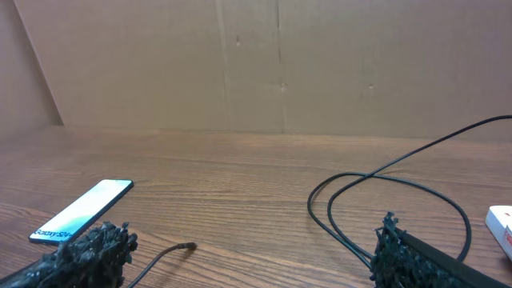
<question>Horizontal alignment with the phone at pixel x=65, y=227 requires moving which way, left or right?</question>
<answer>Left</answer>
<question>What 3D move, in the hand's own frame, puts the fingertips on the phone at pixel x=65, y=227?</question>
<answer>Left: 29.4 cm / down: 21.4 cm / forward: 23.4 cm</answer>
